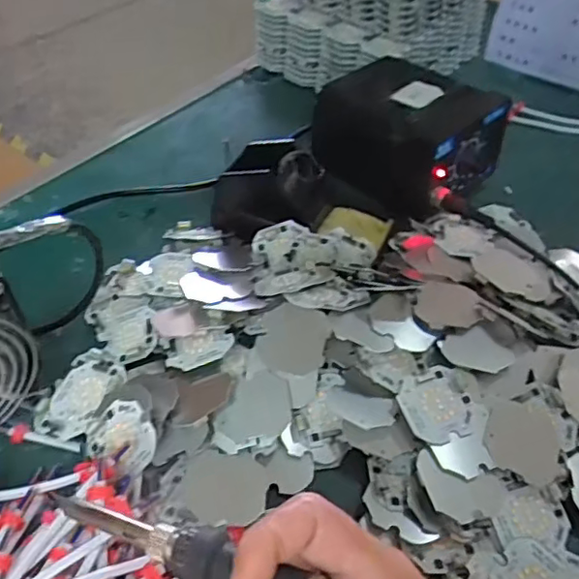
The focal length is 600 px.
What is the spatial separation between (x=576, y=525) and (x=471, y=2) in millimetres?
575

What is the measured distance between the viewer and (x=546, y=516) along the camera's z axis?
0.36 meters

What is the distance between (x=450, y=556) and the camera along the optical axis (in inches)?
13.57

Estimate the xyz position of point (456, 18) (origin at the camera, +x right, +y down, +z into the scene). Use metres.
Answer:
(0.190, -0.307, 0.682)

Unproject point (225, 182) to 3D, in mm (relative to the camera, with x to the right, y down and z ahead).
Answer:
(-54, -90, 506)

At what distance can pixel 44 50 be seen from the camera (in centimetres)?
214.9

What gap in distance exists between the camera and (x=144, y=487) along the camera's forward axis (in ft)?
1.21

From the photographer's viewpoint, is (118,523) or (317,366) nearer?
(118,523)

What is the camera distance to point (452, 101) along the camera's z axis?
0.53 metres

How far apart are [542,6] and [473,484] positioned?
1.891 feet

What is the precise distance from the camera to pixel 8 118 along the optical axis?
1.89 m

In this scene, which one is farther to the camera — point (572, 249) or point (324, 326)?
point (572, 249)

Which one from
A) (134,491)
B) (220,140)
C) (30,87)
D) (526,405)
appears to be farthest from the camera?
(30,87)

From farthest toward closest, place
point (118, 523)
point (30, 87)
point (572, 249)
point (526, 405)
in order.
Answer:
point (30, 87)
point (572, 249)
point (526, 405)
point (118, 523)

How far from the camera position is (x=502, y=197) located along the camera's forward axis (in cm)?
59.1

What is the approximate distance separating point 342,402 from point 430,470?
0.231 ft

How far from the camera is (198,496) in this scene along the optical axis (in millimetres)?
371

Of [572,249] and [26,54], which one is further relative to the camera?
[26,54]

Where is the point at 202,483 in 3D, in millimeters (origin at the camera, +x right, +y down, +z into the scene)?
(-54, 120, 373)

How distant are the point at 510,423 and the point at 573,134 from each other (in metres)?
0.39

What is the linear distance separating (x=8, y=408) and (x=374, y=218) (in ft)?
1.05

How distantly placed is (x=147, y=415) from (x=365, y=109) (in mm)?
336

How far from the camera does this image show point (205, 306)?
411 mm
